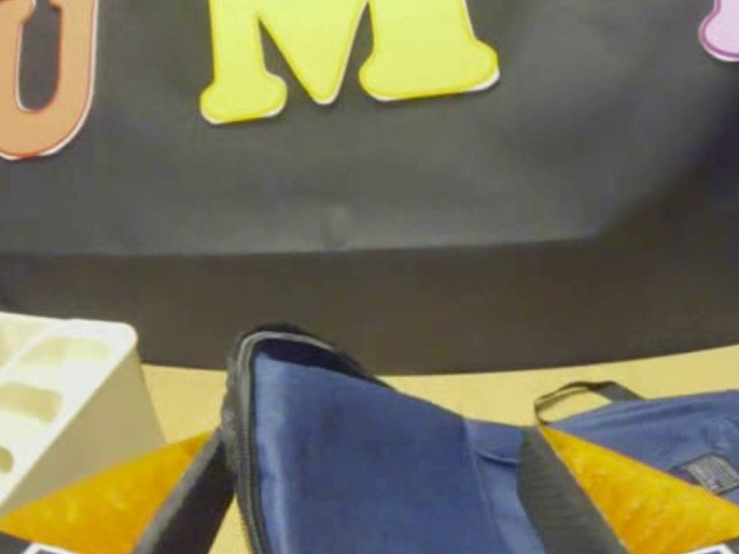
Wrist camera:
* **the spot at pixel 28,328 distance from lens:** 421 millimeters
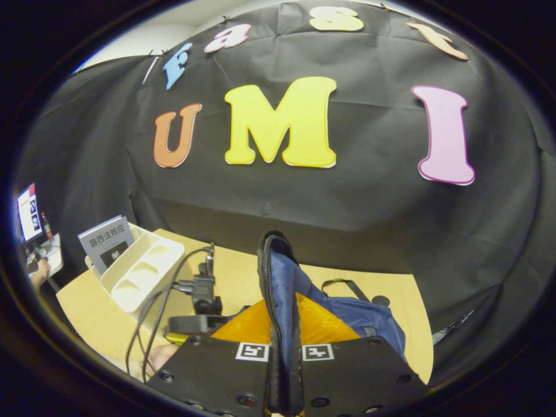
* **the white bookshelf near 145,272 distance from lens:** 300 millimeters
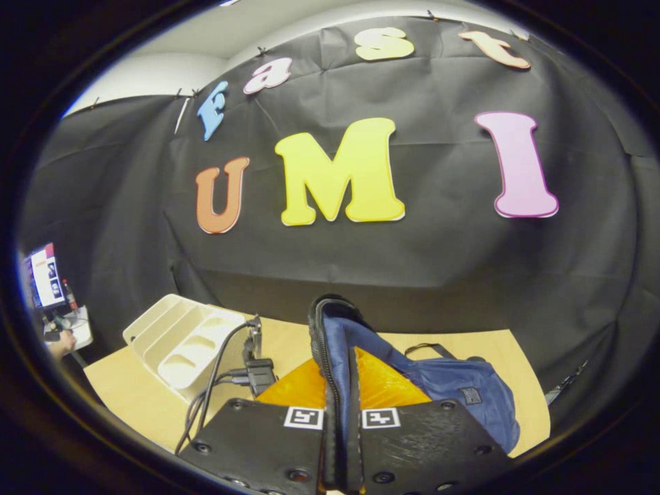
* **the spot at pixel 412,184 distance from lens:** 458 millimeters
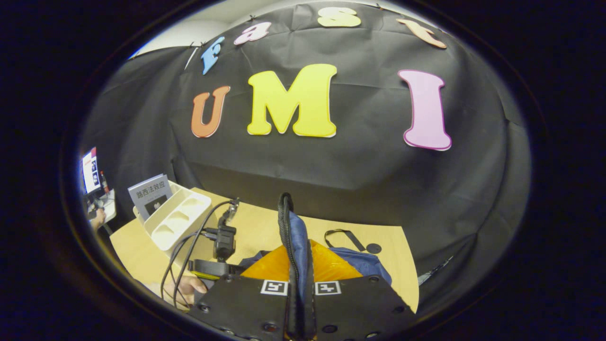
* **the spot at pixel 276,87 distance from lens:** 463 millimeters
